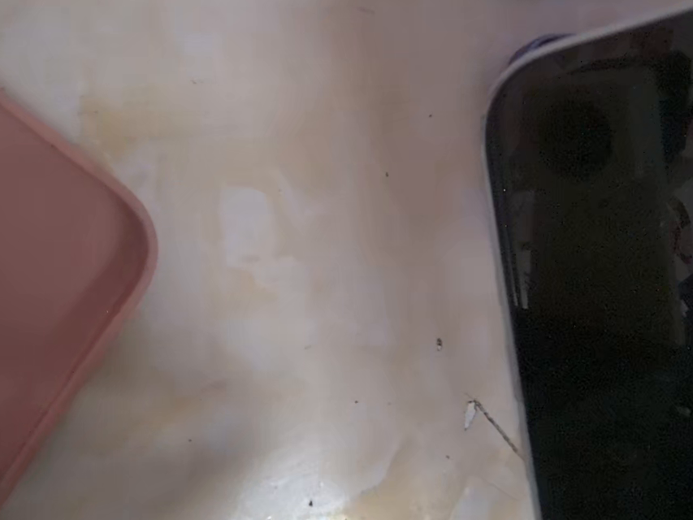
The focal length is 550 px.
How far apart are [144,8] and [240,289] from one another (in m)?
0.059

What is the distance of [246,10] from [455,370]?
3.90 inches

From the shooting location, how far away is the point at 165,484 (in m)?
0.113

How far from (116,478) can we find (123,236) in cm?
4.7

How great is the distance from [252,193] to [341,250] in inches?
1.01

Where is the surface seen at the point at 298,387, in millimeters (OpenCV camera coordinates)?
(-12, 29, 128)

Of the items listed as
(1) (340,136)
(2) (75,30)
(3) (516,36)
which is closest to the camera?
(2) (75,30)

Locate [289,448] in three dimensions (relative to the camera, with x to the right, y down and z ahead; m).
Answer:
(-0.014, 0.042, 0.127)

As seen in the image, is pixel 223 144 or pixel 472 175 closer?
pixel 223 144

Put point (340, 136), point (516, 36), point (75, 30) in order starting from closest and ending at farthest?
point (75, 30) → point (340, 136) → point (516, 36)

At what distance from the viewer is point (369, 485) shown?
136 millimetres

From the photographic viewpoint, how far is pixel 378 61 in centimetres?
14.1

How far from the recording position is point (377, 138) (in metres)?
0.140

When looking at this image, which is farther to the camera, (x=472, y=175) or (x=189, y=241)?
(x=472, y=175)

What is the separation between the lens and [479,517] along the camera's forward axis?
0.152 metres

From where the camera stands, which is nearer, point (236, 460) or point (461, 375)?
point (236, 460)

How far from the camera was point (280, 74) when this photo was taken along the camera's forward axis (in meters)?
0.128

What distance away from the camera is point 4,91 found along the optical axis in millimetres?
102

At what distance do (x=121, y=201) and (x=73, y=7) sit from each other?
0.037 metres

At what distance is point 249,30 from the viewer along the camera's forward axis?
125 millimetres

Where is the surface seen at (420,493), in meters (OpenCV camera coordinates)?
(0.019, 0.058, 0.144)

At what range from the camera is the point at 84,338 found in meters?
0.107
